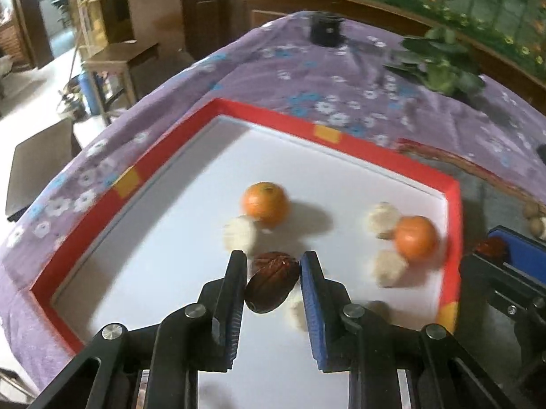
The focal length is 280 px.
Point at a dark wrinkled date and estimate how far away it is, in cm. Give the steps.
Location: (276, 277)
Edges: (251, 277), (292, 289)
Size in the image = √((292 - 251)² + (289 - 277)²) = 43 px
Actual size ≈ 1.9 cm
Distance = focal length × actual size / size in the image = 280 × 1.9 / 43 = 12.4 cm
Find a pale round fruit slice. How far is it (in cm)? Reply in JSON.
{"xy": [382, 218], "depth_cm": 19.7}
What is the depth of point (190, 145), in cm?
26.2
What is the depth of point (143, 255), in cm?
18.7
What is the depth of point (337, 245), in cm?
19.7
